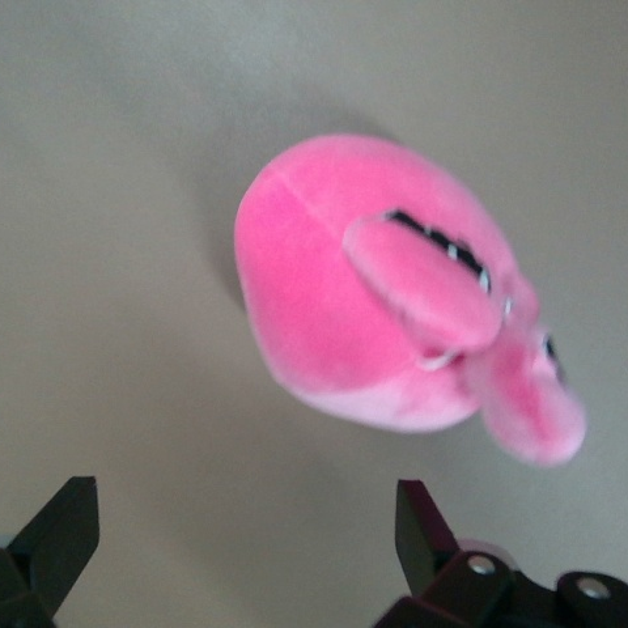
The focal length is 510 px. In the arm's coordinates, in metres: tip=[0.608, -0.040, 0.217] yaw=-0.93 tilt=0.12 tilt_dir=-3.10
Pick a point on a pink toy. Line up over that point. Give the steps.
Pink toy: pixel (390, 301)
Where the gripper would land: (286, 349)
Gap right in the image ≈ 0.048 m
Gap up in the image ≈ 0.066 m
Image right, in the arm's axes = (cos(yaw), sin(yaw)) = (cos(-0.93), sin(-0.93)) = (0.598, -0.802)
Image up, in the arm's axes = (-sin(yaw), cos(yaw)) = (0.802, 0.598)
Move = gap right * image right + gap up * image up = 0.048 * (0.598, -0.802) + 0.066 * (0.802, 0.598) = (0.082, 0.001) m
New position = tip + move = (0.608, -0.040) + (0.082, 0.001) = (0.690, -0.039) m
Distance to move = sqrt(0.082^2 + 0.001^2) = 0.082 m
Lined up before moving (within 0.02 m)? 0.082 >= 0.02, so no
